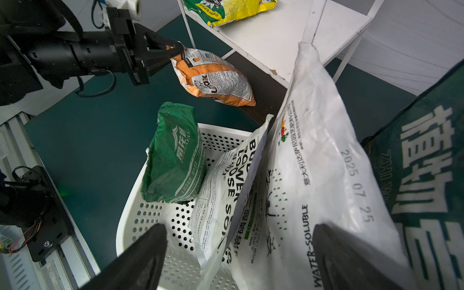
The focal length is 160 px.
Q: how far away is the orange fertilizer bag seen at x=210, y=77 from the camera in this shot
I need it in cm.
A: ~30.0cm
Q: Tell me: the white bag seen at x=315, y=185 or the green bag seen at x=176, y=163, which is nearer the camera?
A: The white bag
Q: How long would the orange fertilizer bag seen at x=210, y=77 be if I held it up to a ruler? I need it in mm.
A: ~161mm
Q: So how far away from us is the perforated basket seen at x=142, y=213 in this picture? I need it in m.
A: ~0.285m
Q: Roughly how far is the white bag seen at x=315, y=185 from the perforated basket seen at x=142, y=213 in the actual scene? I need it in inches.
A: ~11.6in
